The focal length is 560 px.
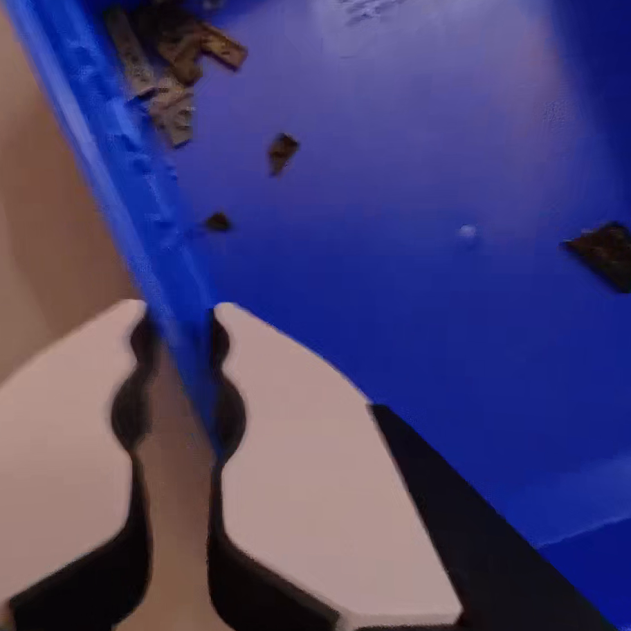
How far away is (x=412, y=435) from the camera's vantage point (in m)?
0.094

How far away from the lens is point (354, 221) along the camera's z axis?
0.740 ft

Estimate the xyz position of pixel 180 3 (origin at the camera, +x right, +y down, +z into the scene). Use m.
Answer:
(-0.051, -0.113, 0.205)

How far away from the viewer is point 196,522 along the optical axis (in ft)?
0.757

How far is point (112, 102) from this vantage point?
5.76 inches

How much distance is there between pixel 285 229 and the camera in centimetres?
22.1

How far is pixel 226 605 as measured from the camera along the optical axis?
0.234 feet

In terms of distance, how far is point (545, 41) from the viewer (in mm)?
230

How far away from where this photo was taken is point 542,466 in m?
0.249

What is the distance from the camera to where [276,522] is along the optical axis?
0.073 m

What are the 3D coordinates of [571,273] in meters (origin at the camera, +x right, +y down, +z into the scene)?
(0.091, -0.014, 0.241)
